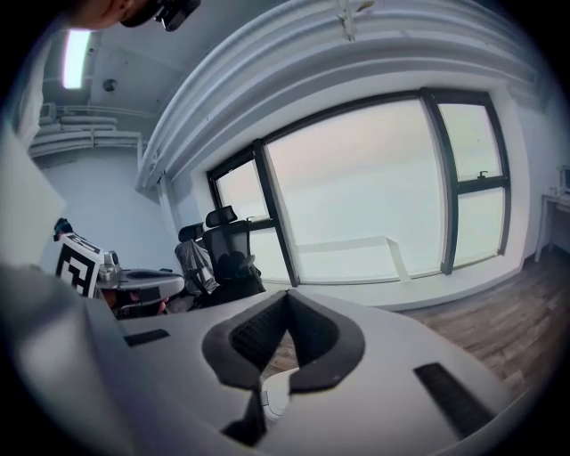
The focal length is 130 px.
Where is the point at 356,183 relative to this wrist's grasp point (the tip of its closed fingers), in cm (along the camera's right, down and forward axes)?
(62.7, -40.9, 96.9)

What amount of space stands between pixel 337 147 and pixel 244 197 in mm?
1183

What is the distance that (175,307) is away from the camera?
1.572 meters

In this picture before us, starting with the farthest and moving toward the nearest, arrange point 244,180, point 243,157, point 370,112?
point 244,180, point 243,157, point 370,112

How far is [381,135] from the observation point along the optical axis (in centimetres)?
87.2

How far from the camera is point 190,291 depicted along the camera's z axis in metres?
1.212

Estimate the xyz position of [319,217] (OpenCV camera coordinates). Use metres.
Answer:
(0.328, -0.057, 1.303)

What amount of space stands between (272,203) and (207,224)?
713 millimetres

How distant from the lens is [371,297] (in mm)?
999

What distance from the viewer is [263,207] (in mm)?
1547

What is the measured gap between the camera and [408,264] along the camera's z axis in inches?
39.84

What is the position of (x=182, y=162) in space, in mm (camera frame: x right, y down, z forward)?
(-1463, -859, 1515)

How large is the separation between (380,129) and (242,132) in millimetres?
1210

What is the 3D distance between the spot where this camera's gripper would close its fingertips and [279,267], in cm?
164.9

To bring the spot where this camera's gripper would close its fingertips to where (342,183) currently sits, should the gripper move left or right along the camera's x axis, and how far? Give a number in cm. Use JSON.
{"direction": "right", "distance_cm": 51.3}

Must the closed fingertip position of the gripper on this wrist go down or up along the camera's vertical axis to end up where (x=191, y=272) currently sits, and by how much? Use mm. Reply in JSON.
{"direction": "down", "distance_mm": 361}

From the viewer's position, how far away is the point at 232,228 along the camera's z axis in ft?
4.229

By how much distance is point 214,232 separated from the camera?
4.244ft

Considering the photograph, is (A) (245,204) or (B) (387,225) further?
(A) (245,204)

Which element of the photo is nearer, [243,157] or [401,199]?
[401,199]

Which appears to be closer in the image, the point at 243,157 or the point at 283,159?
the point at 283,159

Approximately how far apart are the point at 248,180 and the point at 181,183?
114.1 cm

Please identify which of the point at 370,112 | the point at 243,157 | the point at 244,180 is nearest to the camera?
the point at 370,112

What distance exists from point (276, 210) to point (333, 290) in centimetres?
103.4

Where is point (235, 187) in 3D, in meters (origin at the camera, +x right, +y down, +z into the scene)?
(-0.654, -0.467, 1.646)

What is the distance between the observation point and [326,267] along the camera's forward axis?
1404 mm

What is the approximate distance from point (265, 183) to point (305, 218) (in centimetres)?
55.3
